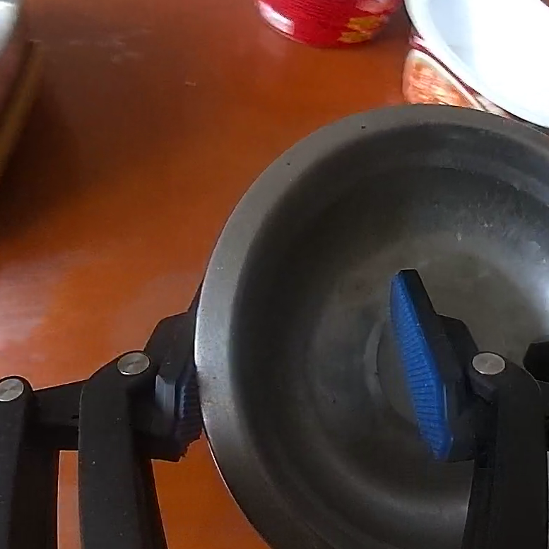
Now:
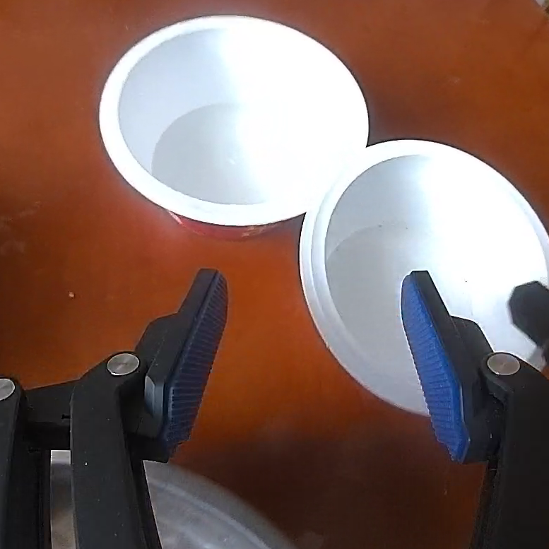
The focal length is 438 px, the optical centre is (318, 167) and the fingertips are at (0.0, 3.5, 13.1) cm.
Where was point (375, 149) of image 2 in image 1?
out of view
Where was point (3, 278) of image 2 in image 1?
[118, 79]
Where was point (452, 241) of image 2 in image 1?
[517, 70]
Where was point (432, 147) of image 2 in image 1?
out of view
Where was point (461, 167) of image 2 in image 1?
out of view
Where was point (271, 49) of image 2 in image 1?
out of view
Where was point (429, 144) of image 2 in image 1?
out of view
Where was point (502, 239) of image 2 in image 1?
out of view
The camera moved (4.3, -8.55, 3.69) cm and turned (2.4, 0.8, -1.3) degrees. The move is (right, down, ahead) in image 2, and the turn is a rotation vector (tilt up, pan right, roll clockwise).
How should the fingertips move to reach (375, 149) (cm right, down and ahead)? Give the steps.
Same point in image 1: out of view, so can't triangulate
Depth ≈ 17.0 cm
Right of the camera = (x − centre x) × depth ÷ focal length = (375 − 318) × 17.0 ÷ 438 = 2.2 cm
Down from the camera = (y − centre y) × depth ÷ focal length = (149 − 167) × 17.0 ÷ 438 = -0.7 cm
Offset = (right, down, depth) − fingertips = (2.2, -0.7, 17.0) − (0.0, 3.5, 13.1) = (2.2, -4.2, 3.9) cm
If I closed now, would that point be between the fingertips? no
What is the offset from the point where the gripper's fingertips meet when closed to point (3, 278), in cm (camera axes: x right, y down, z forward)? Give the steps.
Same point in image 1: (118, 79)
Lens distortion: too large to triangulate
Depth ≈ 15.4 cm
Right of the camera ≈ -14.1 cm
Down from the camera ≈ 5.0 cm
Offset = (right, down, depth) − fingertips = (-14.1, 5.0, 15.4) − (0.0, 3.5, 13.1) = (-14.1, 1.5, 2.3) cm
If I closed now, would that point be between the fingertips? no
